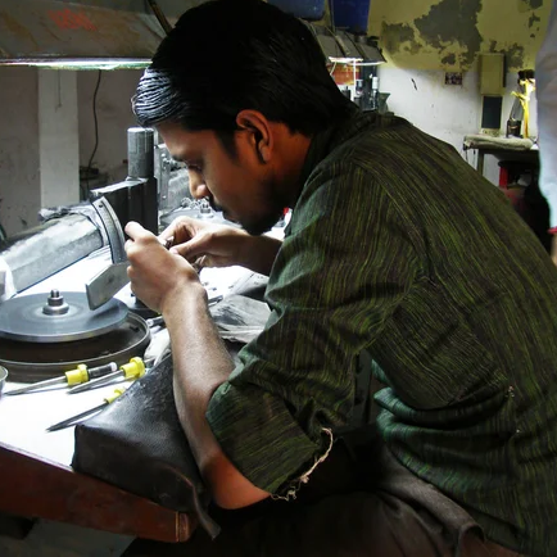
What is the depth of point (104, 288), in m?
1.830
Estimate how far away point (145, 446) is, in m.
1.146
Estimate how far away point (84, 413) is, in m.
1.410
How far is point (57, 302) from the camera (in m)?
1.821
